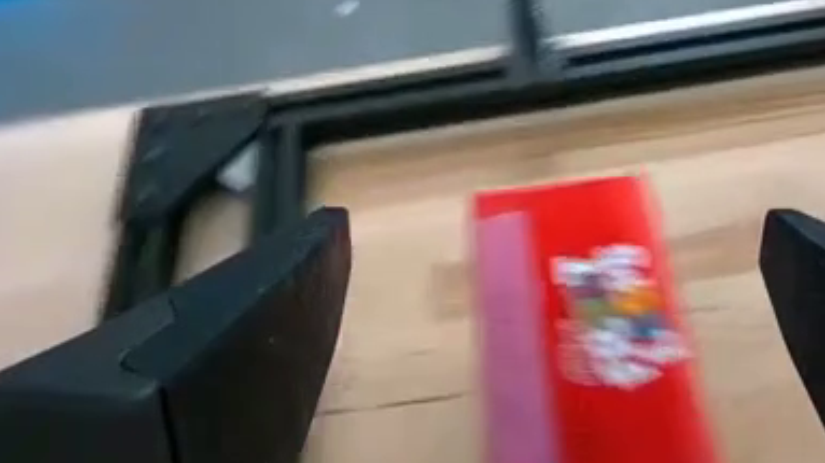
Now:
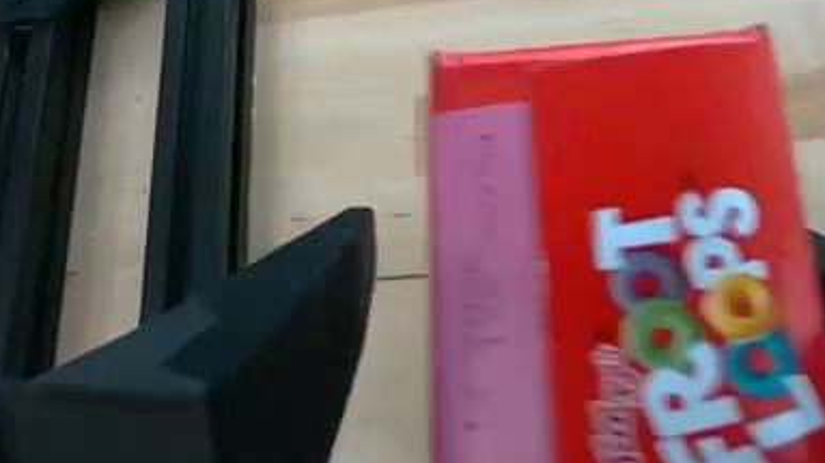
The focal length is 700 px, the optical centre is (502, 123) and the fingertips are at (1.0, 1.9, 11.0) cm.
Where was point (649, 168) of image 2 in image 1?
[588, 237]
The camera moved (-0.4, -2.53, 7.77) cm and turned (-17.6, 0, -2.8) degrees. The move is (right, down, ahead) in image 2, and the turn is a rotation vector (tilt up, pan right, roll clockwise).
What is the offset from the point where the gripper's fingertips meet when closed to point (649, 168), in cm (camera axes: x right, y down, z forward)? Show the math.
Same point in image 1: (588, 237)
Lens distortion: small
Without the rotation = (588, 237) rotated by (17.6, 0, 2.8) degrees = (587, 24)
Shift in y = 24 - 168 = -144 px
Pixels from centre = 24 - 123 = -99 px
Depth = (focal length * move down - pixels from centre * move ahead) / shift = (700 * (-2.53) - (-99) * 7.77) / (-144) = (-1771 - (-769.23)) / (-144) = -1001.77 / (-144) = 7.0 cm
Right of the camera = (x - centre x) * depth / focal length = (649 - 502) * 7.0 / 700 = 1.5 cm
Down from the camera = (y - centre y) * depth / focal length = (168 - 123) * 7.0 / 700 = 0.5 cm
From the fingertips = (right, down, depth) - fingertips = (1.5, 0.5, 7.0) - (1.0, 1.9, 11.0) = (0.5, -1.4, -4.0) cm
Between the fingers? no
